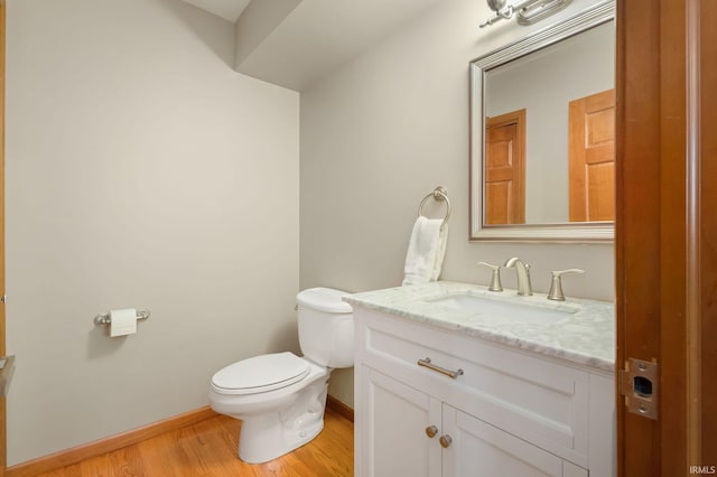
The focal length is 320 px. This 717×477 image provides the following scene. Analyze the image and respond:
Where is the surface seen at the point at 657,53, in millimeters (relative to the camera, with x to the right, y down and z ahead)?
(341, -212, 367)

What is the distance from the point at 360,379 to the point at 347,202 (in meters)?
1.07

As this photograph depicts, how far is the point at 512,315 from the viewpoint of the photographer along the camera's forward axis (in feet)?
3.57

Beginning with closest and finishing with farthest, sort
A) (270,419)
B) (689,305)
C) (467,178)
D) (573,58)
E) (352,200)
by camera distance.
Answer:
(689,305), (573,58), (467,178), (270,419), (352,200)

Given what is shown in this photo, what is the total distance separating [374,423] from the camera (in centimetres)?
107

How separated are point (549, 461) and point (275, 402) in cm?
117

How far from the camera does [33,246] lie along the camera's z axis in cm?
146

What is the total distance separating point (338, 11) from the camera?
1468 millimetres

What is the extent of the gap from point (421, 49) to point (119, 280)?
6.25ft

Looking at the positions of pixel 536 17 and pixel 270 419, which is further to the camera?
pixel 270 419

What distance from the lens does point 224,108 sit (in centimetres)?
199

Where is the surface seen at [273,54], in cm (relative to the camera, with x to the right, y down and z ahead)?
(-48, -104, 181)

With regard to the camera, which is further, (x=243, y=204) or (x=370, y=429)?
(x=243, y=204)

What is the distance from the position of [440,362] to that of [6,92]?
2079 millimetres

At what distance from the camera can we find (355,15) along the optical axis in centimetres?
150

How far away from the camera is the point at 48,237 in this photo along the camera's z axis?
1497 millimetres

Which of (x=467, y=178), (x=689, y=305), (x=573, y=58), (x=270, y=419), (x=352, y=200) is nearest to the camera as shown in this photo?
(x=689, y=305)

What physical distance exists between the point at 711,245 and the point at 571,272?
0.76 meters

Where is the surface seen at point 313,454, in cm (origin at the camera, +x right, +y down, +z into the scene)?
(-23, 110, 163)

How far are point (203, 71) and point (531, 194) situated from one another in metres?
1.92

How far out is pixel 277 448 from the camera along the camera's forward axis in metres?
1.60

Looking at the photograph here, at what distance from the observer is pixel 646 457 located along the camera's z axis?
38 centimetres

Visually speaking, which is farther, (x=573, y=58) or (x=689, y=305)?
(x=573, y=58)
